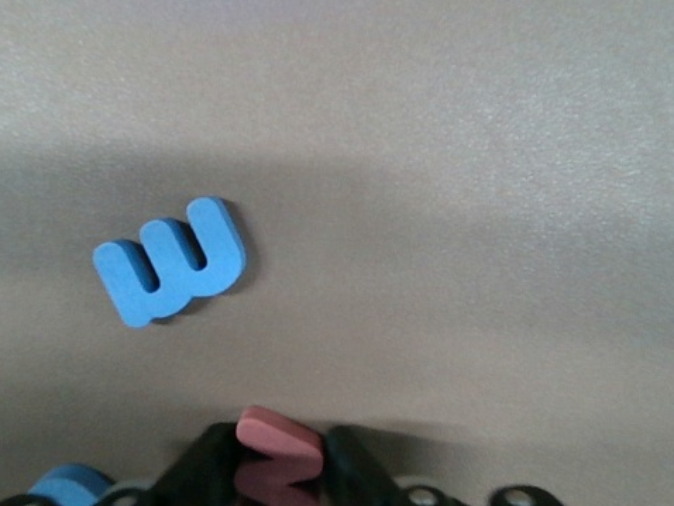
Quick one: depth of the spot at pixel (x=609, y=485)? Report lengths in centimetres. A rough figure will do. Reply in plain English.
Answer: From the viewpoint of this photo, the spot at pixel (x=609, y=485) is 15 centimetres away.
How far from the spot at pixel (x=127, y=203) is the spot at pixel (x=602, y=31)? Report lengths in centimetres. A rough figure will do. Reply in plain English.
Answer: The vector from the spot at pixel (x=602, y=31) to the spot at pixel (x=127, y=203) has a length of 13 centimetres.
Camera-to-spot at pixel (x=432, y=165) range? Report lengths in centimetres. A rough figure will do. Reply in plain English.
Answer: The spot at pixel (x=432, y=165) is at a depth of 14 centimetres.
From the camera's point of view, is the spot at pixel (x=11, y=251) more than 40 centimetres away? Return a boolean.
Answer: False
